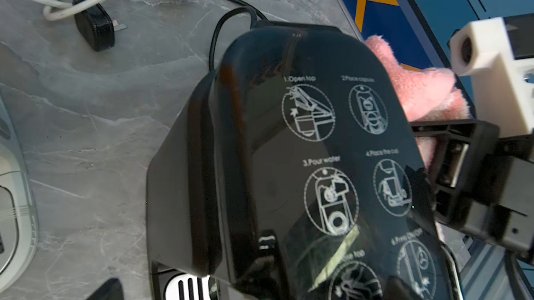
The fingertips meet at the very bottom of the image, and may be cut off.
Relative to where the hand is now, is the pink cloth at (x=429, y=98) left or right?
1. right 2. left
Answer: 1.
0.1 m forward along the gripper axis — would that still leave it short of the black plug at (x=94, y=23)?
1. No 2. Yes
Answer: 2.
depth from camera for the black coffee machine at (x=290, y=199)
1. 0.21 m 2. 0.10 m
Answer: 2.
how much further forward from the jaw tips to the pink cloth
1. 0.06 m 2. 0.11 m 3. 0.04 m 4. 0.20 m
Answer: 2.
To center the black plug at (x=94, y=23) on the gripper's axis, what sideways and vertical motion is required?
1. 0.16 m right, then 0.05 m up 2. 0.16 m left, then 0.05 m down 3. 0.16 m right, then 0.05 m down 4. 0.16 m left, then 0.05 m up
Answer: 4.
